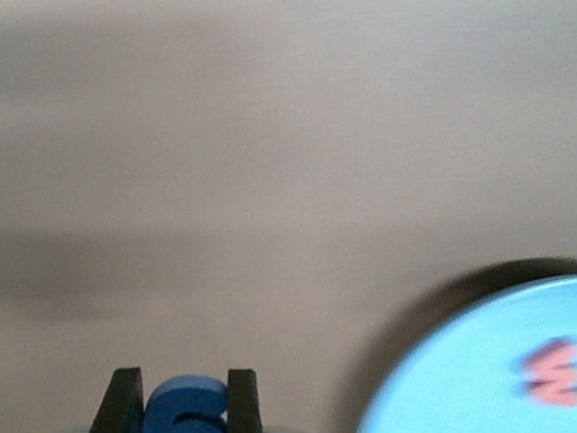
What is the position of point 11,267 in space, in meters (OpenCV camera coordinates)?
(-0.130, 0.024, 0.263)

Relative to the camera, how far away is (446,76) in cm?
25.6

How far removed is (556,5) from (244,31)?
0.13 m

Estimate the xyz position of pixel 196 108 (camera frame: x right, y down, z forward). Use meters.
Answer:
(-0.040, -0.047, 0.248)

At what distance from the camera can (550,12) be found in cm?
25.2

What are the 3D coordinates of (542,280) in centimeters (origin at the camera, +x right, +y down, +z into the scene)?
(11.0, 2.8, 27.1)

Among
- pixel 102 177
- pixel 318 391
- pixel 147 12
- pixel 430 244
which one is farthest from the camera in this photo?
pixel 318 391

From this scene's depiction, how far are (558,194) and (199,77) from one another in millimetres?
171

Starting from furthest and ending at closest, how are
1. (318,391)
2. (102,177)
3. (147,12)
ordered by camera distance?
1. (318,391)
2. (102,177)
3. (147,12)

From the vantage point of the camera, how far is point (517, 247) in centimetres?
28.7

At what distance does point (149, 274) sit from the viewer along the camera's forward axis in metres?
0.27

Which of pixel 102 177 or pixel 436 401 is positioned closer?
pixel 102 177

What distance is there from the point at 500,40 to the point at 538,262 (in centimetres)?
10.7

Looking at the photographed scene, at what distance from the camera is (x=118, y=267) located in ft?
0.88

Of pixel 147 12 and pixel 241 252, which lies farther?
pixel 241 252

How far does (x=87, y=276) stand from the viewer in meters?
0.27

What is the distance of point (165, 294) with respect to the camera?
0.906 feet

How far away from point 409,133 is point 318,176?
0.143 ft

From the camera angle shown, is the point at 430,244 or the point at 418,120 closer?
the point at 418,120

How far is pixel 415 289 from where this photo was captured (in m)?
0.29

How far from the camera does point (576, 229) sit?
28.7cm

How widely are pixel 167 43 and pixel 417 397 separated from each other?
20.6 cm
